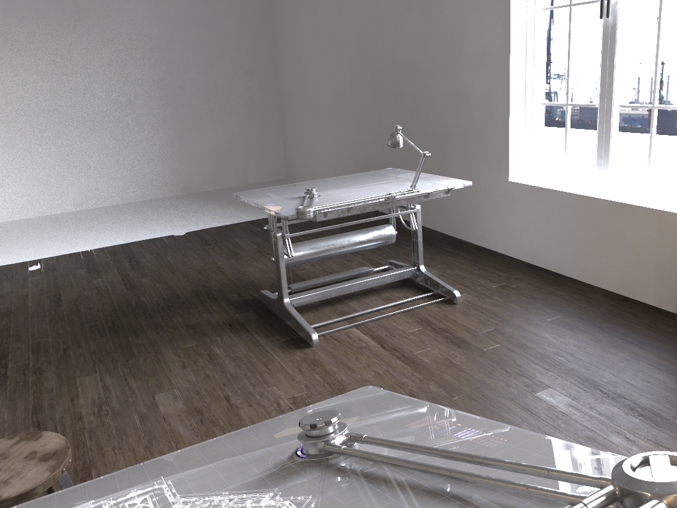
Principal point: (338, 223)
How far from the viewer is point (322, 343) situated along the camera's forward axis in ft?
11.0

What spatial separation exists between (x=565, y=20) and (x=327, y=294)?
20.9 feet

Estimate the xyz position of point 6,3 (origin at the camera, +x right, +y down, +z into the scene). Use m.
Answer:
(-3.72, -2.47, 6.58)

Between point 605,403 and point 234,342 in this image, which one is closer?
point 605,403

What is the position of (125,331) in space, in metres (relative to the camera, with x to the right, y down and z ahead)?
(-1.35, 0.68, 3.70)

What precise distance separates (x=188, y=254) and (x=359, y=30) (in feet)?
9.39

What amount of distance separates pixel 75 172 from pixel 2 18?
6.16 feet

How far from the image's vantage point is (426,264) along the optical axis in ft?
15.0

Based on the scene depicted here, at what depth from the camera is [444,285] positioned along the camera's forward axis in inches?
153

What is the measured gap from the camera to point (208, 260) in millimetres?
5009

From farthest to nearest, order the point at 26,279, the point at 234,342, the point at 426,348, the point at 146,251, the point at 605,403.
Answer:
the point at 146,251 > the point at 26,279 > the point at 234,342 > the point at 426,348 > the point at 605,403

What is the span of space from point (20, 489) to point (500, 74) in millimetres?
3937

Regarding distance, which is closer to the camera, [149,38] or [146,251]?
[146,251]

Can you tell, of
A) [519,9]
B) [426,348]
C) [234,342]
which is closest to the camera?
[426,348]

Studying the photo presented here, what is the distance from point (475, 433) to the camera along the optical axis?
3.81 feet

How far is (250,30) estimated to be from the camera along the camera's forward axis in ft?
25.9

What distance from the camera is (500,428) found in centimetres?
116

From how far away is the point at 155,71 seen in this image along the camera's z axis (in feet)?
24.4

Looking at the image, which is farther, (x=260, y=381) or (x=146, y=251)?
(x=146, y=251)

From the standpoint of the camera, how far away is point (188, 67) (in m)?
7.62

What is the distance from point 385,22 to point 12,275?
4042mm

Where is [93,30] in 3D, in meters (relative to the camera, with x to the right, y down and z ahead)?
(-2.94, -2.31, 7.03)

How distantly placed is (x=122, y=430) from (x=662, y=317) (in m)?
2.99
